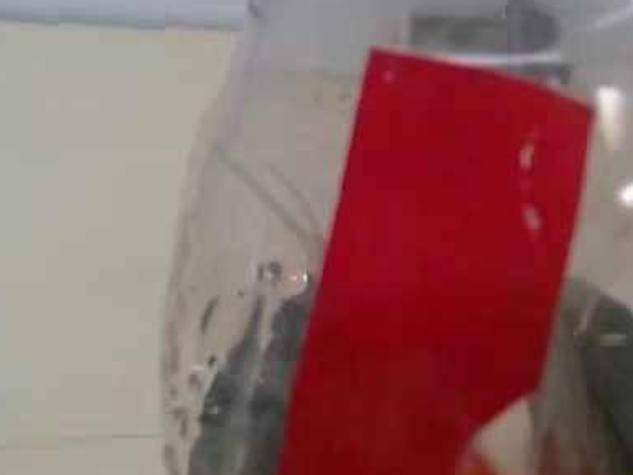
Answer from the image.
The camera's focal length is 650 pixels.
The picture puts pixel (45, 444) at a depth of 221 mm.
From the viewpoint of this photo, pixel (75, 464) is 215 mm away.
Between pixel (71, 396) and pixel (261, 182), the one closer to the camera is pixel (261, 182).
The camera is separated from pixel (322, 145) by 204 mm.
Along the camera's viewing axis, pixel (48, 459) is 216 mm out.
